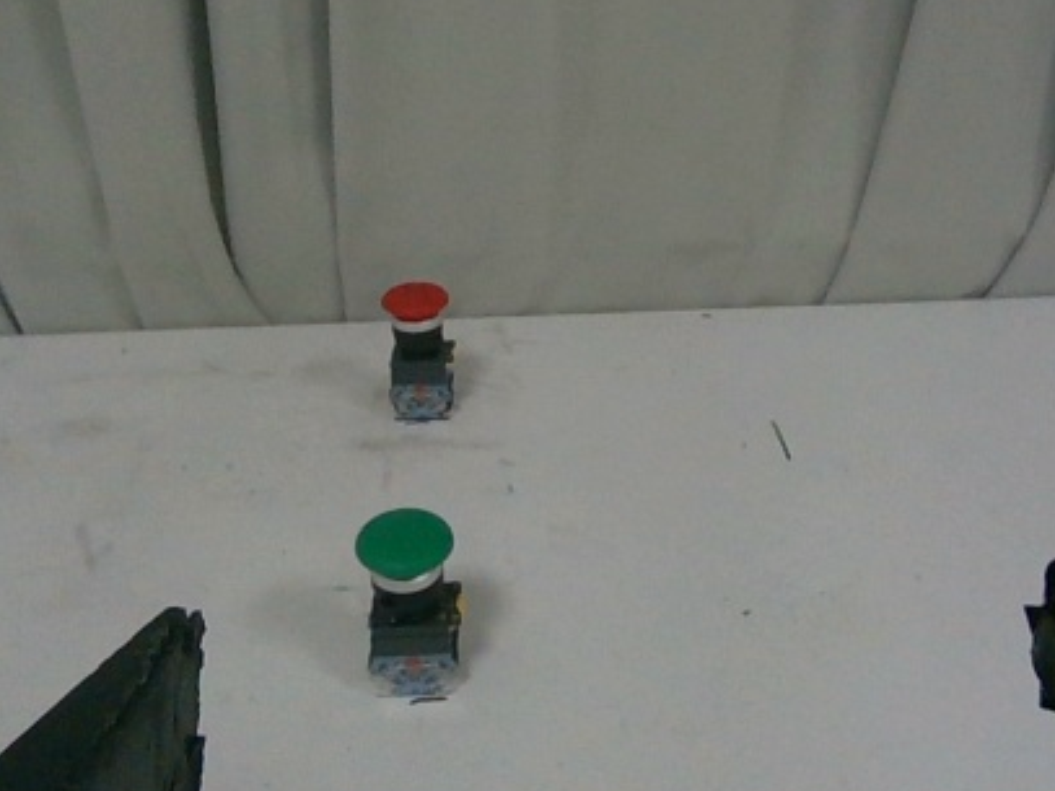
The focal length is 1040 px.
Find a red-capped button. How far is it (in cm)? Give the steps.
Location: (410, 302)
Opposite edges: (382, 302), (447, 302)
Apparent size = 447 - 382 = 65 px
True size ≈ 3.7 cm
Distance = focal length * true size / apparent size = 1040 * 3.7 / 65 = 59.2 cm
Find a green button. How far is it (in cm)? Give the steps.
Location: (405, 543)
Opposite edges: (356, 544), (452, 544)
Apparent size = 452 - 356 = 96 px
True size ≈ 3.7 cm
Distance = focal length * true size / apparent size = 1040 * 3.7 / 96 = 40.1 cm
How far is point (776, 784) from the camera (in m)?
0.388
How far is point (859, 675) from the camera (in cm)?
43.4
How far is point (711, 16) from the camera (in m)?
0.591
